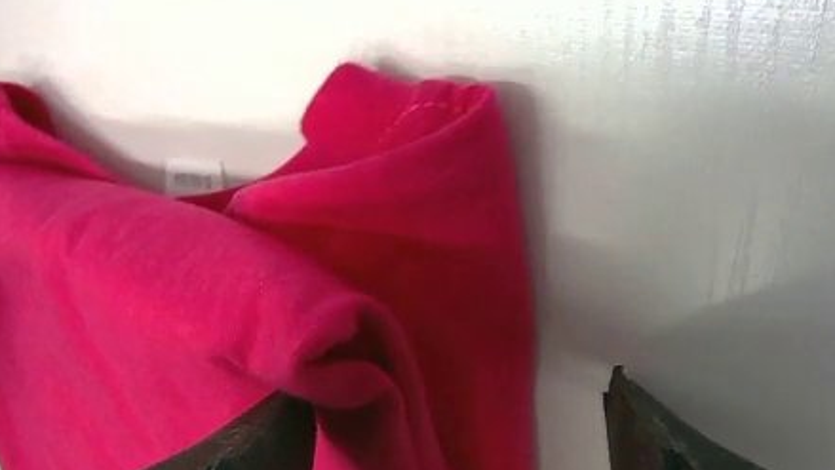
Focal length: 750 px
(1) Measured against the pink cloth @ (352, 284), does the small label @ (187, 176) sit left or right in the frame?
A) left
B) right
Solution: A
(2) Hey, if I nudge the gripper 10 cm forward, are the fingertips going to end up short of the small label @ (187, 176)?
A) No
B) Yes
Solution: A
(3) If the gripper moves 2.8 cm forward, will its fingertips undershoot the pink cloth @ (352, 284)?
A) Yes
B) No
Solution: B
